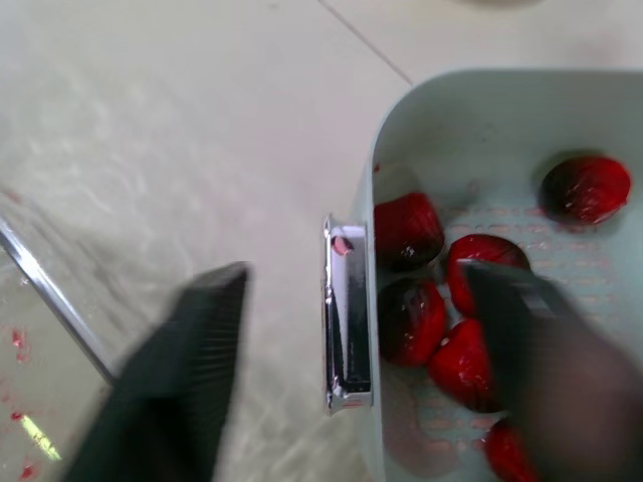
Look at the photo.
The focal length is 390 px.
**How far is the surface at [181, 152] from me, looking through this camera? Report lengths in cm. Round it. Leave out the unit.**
17

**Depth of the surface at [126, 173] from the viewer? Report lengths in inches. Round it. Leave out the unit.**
6

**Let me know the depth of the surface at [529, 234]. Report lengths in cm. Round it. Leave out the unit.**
16

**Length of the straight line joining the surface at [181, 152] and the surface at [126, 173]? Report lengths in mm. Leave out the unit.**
24

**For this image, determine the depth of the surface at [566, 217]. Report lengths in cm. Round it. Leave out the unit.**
16

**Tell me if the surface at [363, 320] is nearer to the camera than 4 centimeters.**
No.

